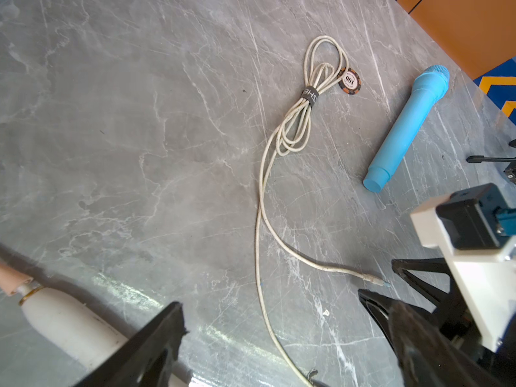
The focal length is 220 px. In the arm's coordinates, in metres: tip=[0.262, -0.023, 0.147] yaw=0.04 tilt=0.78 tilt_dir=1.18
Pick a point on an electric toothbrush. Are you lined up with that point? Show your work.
Electric toothbrush: at (65, 322)
Going straight down, the gripper lands at: (235, 273)
Error right in the picture ≈ -0.119 m
Error up in the picture ≈ -0.023 m
Picture right, in the arm's axes = (cos(yaw), sin(yaw)) = (cos(0.04), sin(0.04)) = (0.999, 0.040)
Picture up, in the arm's axes = (-sin(yaw), cos(yaw)) = (-0.040, 0.999)
Move = error right × picture right + error up × picture up = -0.119 × (0.999, 0.040) + (-0.023) × (-0.040, 0.999) = (-0.118, -0.028) m
Goal = tip + move = (0.262, -0.023) + (-0.118, -0.028) = (0.144, -0.051) m
Length of the move = √((-0.118)² + (-0.028)²) = 0.121 m
Lined up (within 0.02 m)? 0.121 ≥ 0.02, so no
